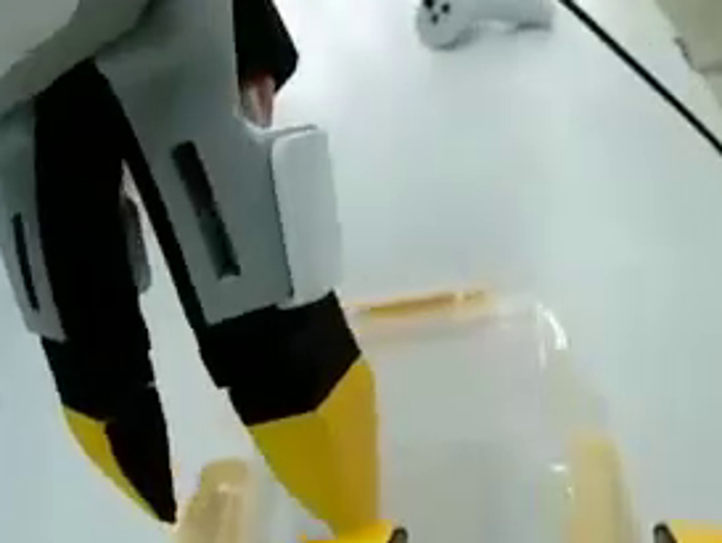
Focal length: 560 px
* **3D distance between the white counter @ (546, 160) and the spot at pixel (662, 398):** 179 millimetres.
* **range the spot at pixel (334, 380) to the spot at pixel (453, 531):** 125 millimetres.
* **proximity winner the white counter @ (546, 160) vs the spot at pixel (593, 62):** The white counter @ (546, 160).
